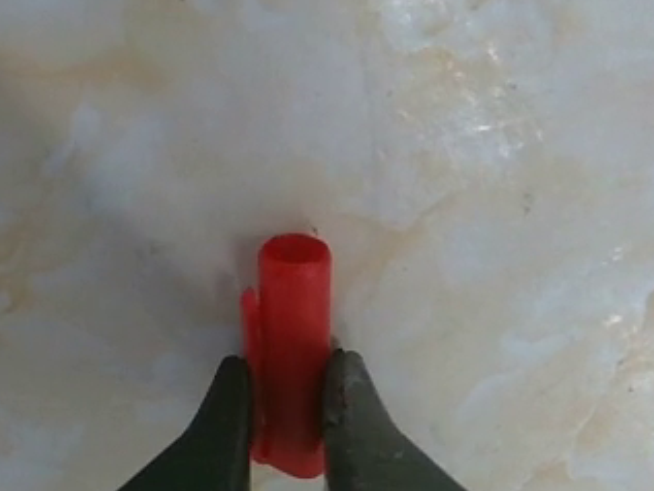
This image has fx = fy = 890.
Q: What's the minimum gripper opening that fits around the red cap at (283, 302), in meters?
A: 0.013 m
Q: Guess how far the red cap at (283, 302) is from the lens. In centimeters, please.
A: 13.7 cm
